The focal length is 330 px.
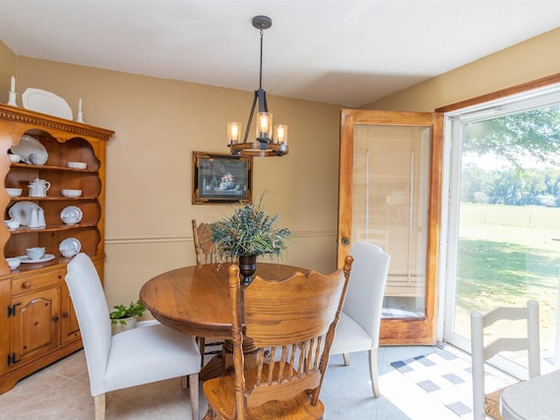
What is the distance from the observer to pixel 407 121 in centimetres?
296

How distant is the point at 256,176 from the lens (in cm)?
375

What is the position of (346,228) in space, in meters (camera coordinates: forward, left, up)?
(2.92, -0.59, -0.17)

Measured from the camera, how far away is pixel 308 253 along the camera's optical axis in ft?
13.4

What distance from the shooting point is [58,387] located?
2221 millimetres

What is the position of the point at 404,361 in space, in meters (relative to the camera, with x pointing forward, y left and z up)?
(2.72, -1.02, -1.24)

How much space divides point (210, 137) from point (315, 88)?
1255mm

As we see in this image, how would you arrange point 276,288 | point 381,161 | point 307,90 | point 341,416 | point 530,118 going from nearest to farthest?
point 276,288
point 341,416
point 530,118
point 381,161
point 307,90

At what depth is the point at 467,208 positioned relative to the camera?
9.68 ft

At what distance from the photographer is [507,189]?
104 inches

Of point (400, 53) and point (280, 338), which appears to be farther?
point (400, 53)

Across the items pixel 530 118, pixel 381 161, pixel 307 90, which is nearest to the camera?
pixel 530 118

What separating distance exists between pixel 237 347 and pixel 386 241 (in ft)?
7.24

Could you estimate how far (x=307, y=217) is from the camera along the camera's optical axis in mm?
4064

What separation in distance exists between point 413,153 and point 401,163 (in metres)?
0.15

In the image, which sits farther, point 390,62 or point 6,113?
point 390,62

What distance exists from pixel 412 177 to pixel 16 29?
3.36 meters

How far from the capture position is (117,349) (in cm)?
178

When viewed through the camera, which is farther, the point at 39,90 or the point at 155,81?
the point at 155,81

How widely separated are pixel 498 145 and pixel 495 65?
613 millimetres

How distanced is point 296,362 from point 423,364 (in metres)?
1.03

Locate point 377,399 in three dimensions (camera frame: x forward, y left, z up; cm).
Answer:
(219, -64, -126)

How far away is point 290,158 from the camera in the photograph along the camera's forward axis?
13.0 ft
